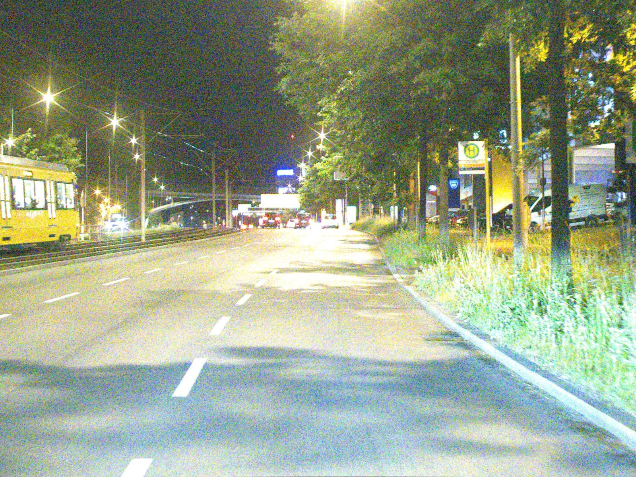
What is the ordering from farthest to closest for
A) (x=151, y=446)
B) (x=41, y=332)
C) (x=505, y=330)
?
1. (x=41, y=332)
2. (x=505, y=330)
3. (x=151, y=446)

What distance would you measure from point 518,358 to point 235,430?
15.7 ft

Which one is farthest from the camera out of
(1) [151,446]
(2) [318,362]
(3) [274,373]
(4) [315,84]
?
(4) [315,84]

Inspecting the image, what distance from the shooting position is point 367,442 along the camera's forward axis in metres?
9.39

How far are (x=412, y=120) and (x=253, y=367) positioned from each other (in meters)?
34.9

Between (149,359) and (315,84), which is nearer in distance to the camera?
(149,359)

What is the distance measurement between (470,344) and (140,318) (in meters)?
5.62

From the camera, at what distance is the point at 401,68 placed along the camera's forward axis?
40.8m

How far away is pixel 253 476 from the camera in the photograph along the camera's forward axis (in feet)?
26.9

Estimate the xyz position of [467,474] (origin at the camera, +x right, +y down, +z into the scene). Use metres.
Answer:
(0.92, 1.44, 8.35)

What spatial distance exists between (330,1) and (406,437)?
28665 millimetres

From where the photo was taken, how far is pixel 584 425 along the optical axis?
10263 millimetres

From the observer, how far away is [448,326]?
62.9 feet

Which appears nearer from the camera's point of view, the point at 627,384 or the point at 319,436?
the point at 319,436

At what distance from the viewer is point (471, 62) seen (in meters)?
37.0

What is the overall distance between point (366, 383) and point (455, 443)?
3.39 meters

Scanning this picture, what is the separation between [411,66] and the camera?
35730 millimetres

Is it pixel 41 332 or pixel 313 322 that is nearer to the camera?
pixel 41 332

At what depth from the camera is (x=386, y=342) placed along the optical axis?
16848mm

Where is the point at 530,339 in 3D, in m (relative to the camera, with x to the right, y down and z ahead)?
(2.29, 1.08, 14.65)

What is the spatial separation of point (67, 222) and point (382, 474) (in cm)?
5039

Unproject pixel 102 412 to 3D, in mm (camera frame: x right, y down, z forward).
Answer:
(-1678, 1349, 10650)

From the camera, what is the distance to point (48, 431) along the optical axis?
979 centimetres
